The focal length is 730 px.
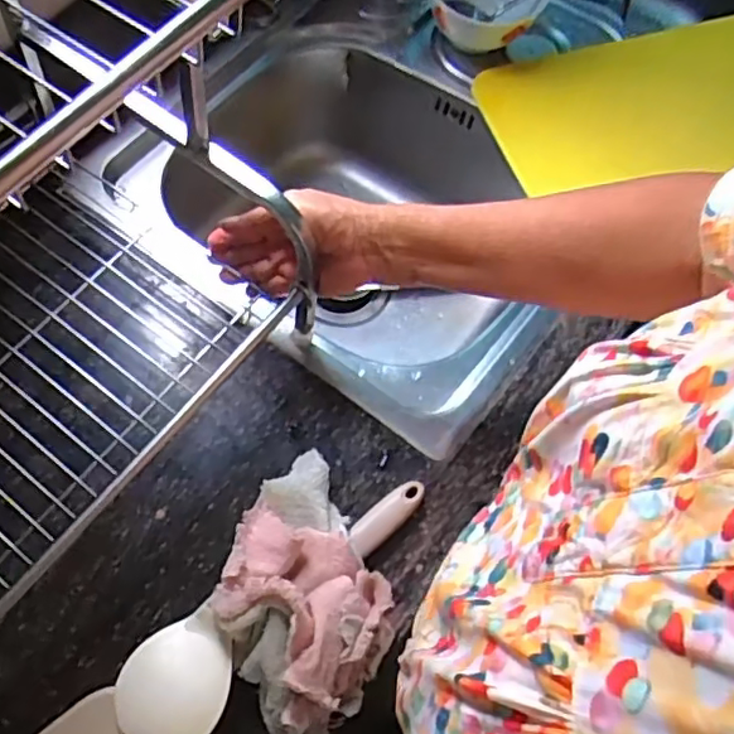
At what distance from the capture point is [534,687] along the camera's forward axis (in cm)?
26.7

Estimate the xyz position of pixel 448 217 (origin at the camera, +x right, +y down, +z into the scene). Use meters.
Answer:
(0.045, -0.094, 0.483)

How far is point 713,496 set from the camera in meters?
0.248

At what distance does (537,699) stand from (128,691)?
28.1 cm

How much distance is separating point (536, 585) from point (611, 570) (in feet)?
0.169

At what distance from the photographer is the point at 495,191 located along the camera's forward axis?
952 millimetres

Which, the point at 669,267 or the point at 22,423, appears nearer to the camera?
the point at 669,267

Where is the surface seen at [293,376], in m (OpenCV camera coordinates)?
(-0.065, 0.009, 0.584)

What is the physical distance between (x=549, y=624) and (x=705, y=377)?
0.105 metres

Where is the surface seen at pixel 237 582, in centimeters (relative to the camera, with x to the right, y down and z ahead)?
(-8.7, 13.9, 45.4)

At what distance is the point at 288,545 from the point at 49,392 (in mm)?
210

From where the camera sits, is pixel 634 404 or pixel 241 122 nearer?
pixel 634 404

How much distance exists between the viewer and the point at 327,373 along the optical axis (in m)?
0.598

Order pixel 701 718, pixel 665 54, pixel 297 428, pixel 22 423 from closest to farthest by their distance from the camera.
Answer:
pixel 701 718
pixel 22 423
pixel 297 428
pixel 665 54

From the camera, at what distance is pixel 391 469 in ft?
1.829

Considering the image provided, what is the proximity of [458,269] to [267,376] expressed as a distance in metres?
0.179

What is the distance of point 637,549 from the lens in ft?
0.879

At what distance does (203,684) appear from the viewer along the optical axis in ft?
1.447

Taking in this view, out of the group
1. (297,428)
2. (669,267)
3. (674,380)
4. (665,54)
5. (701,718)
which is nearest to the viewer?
(701,718)

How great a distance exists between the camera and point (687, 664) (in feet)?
0.717

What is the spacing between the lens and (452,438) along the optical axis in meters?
0.580

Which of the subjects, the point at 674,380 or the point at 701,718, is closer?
the point at 701,718

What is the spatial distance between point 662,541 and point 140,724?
0.329 metres
